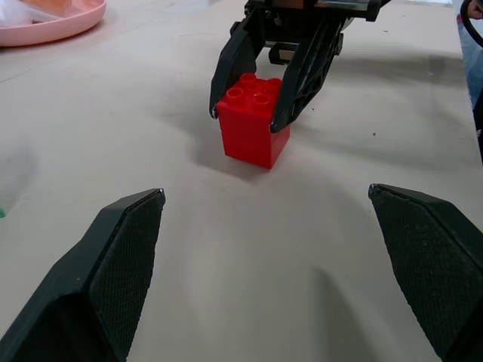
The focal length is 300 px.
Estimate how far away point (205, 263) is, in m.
0.13
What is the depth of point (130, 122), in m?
0.22
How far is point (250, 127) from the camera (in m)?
0.15
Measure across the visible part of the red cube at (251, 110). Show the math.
Physical span: about 5.3 cm
Edge pixels: (245, 74), (261, 166)
Span in the image = sqrt((261 - 245)^2 + (166 - 74)^2) = 93 px
